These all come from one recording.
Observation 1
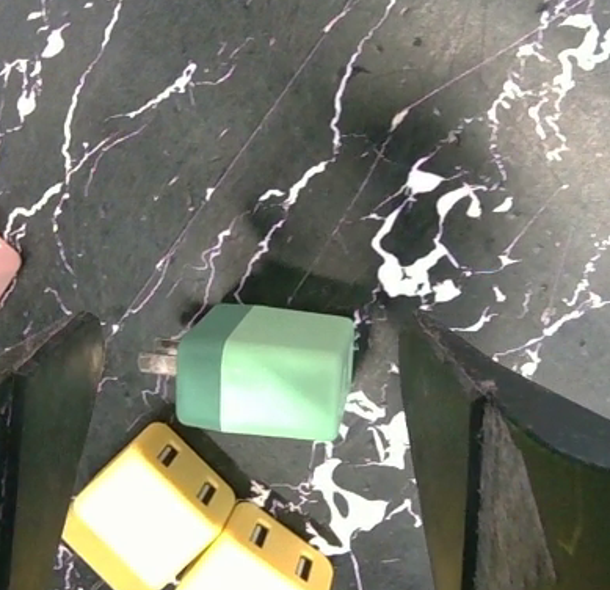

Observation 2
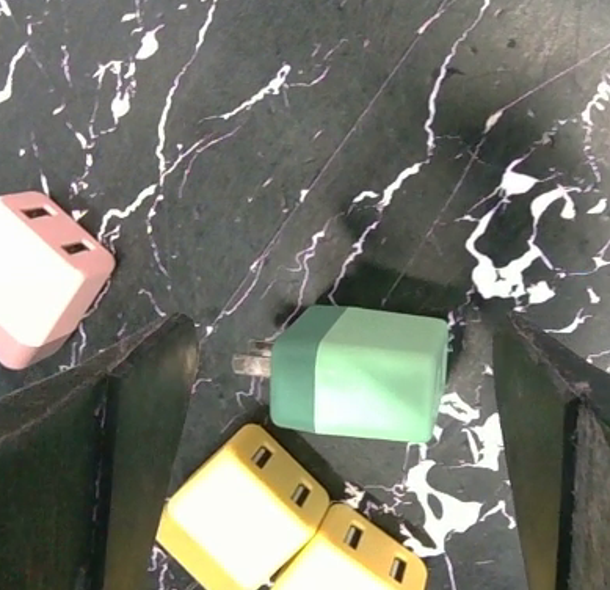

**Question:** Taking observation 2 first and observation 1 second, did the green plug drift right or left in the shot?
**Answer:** Left.

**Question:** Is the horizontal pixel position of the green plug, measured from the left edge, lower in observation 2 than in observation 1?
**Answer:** No.

